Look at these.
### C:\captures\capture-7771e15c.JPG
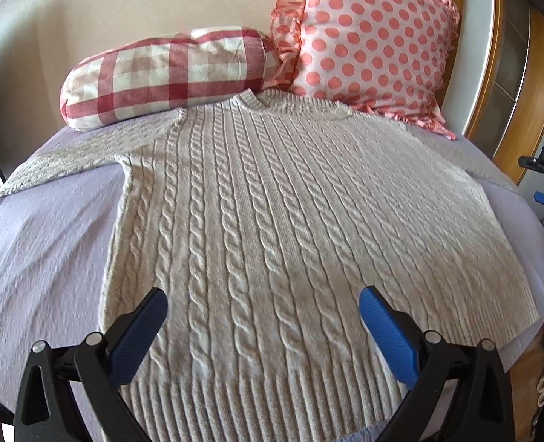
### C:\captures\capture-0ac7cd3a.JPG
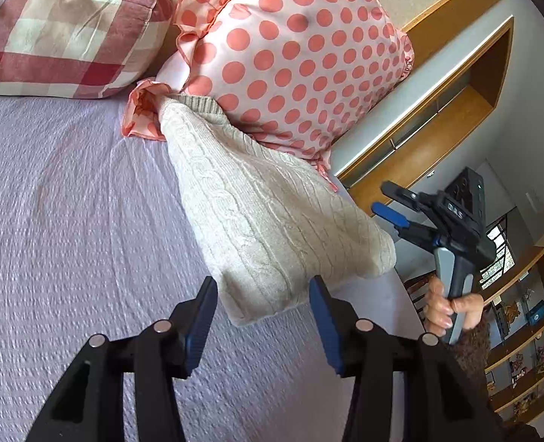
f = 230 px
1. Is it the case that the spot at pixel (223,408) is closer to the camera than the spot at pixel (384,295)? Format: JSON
{"estimate": true}
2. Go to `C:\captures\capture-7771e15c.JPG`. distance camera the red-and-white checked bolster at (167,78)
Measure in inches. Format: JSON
{"estimate_in": 11.8}
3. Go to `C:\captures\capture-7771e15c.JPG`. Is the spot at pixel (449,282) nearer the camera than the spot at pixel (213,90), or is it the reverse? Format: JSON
{"estimate": "spot at pixel (449,282)"}
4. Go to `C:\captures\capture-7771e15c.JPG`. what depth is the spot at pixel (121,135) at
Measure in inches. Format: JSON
{"estimate_in": 11.1}
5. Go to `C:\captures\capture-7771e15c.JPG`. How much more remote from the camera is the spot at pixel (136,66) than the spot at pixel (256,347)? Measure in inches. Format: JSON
{"estimate_in": 6.3}
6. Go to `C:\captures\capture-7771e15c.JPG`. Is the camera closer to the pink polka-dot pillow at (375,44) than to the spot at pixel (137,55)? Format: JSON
{"estimate": false}
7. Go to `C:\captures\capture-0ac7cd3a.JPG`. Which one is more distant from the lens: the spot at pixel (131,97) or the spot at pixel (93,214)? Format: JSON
{"estimate": "spot at pixel (131,97)"}
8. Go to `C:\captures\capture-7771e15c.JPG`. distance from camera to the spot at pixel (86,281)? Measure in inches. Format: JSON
{"estimate_in": 5.1}
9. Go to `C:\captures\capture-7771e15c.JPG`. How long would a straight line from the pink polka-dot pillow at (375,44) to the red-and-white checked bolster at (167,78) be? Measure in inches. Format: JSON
{"estimate_in": 15.7}
